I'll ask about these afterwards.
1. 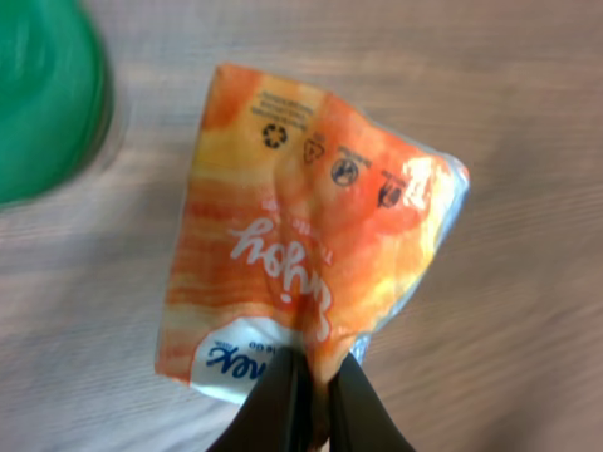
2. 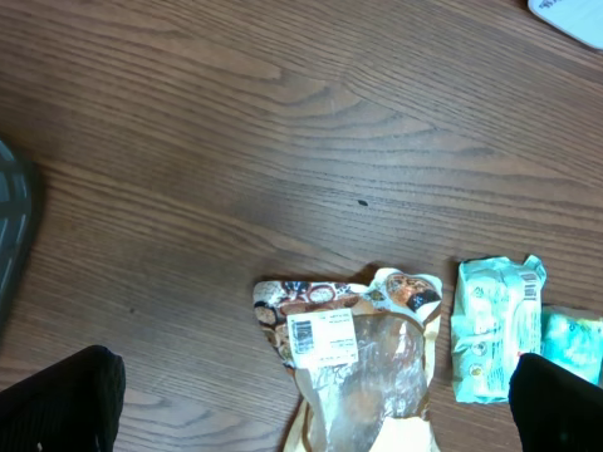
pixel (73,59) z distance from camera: 30.7 cm
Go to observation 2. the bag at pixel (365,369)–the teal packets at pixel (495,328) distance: 11.5 cm
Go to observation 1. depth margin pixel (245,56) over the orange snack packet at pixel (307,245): 10.0 cm
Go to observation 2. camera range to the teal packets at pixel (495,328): 32.8 cm
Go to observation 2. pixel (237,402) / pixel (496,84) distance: 34.2 cm
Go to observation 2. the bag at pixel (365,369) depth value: 30.8 cm
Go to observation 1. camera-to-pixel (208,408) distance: 20.3 cm
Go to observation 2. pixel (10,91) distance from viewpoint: 30.7 cm
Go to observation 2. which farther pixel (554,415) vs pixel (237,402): pixel (237,402)
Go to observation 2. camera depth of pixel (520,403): 9.0 cm
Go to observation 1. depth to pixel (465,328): 24.8 cm
